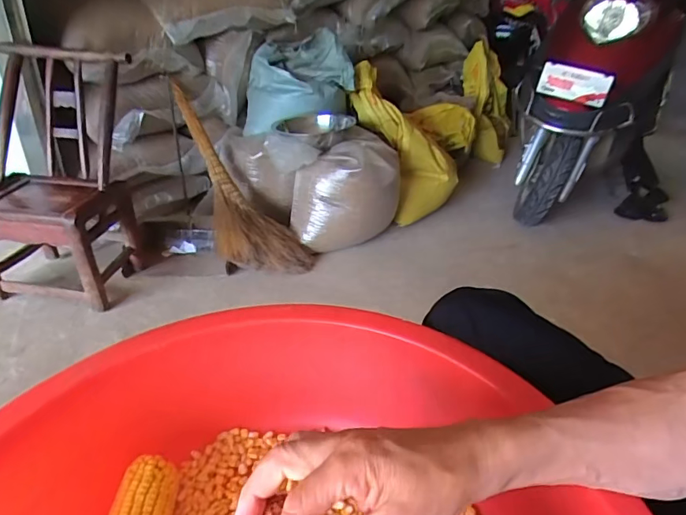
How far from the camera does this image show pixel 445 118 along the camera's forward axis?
2.30m

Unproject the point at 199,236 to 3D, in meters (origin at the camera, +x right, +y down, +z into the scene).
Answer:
(-0.499, -0.073, 1.589)

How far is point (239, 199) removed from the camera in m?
1.53

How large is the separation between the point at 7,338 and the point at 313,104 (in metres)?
1.21

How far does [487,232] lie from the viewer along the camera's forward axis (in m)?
1.81

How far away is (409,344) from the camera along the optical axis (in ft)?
1.53

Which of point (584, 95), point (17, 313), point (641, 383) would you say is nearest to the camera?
point (641, 383)

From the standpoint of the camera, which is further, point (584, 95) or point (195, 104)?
point (195, 104)

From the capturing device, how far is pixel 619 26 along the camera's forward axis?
164.6 centimetres

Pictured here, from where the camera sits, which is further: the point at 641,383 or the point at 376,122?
the point at 376,122

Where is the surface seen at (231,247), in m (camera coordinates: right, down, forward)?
(-0.347, -0.030, 1.424)

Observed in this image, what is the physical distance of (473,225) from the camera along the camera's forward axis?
1.86 m

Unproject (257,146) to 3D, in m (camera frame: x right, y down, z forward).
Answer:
(-0.316, -0.409, 1.681)

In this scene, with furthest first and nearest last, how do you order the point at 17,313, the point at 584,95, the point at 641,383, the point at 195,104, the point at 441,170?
the point at 441,170
the point at 195,104
the point at 584,95
the point at 17,313
the point at 641,383

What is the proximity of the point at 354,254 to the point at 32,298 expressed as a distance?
959mm

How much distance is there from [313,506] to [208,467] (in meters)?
0.27

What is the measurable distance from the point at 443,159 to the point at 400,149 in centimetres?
24.4

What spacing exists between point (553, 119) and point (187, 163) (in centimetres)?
132.0

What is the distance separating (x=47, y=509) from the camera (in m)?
0.40

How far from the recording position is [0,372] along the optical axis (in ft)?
3.42

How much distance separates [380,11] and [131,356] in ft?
7.88

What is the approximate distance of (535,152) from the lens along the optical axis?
1.80m

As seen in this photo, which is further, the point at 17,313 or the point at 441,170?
the point at 441,170
